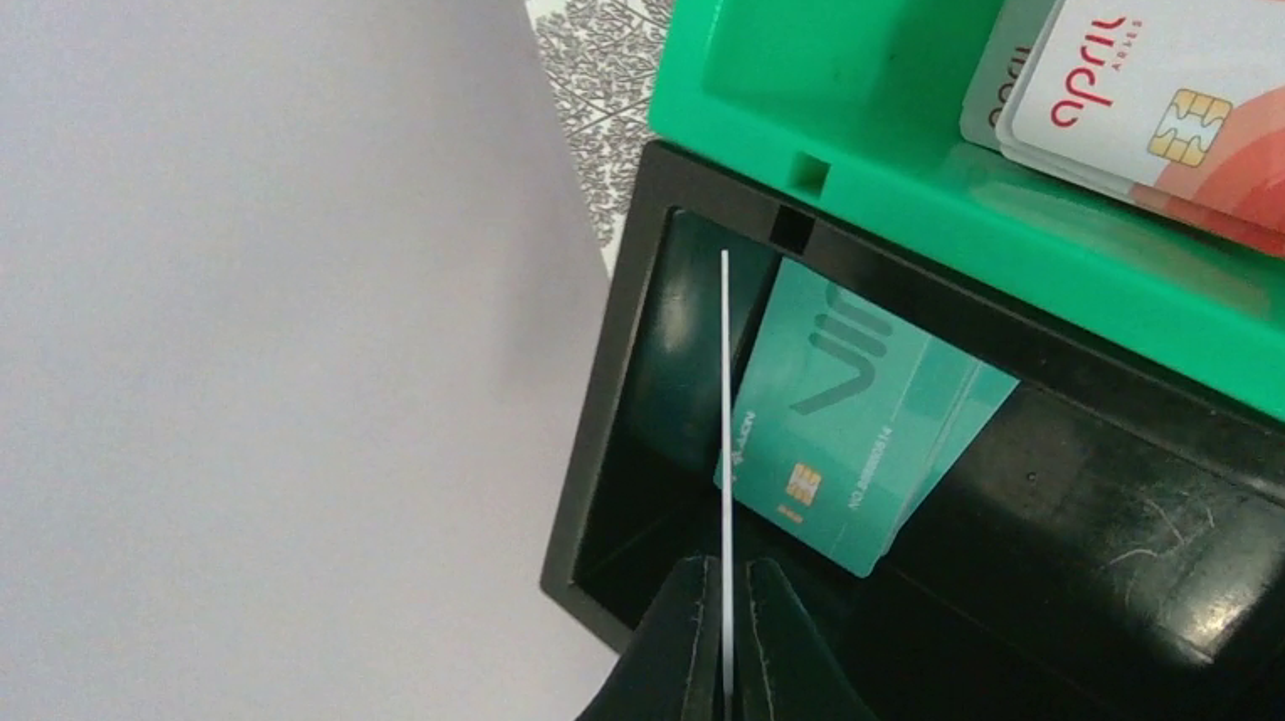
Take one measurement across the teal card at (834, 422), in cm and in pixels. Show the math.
Real size: about 6.0 cm
Opposite edges: (745, 375), (939, 478)
Size in pixels = sqrt((939 - 745)^2 + (478 - 375)^2) = 220 px
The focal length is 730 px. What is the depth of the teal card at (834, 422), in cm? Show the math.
Depth = focal length * real size / size in pixels = 730 * 6.0 / 220 = 19.9 cm
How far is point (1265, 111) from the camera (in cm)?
11.7
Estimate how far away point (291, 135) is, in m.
0.217
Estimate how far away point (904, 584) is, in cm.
21.2
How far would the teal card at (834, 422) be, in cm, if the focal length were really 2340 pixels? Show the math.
Depth = focal length * real size / size in pixels = 2340 * 6.0 / 220 = 63.8 cm
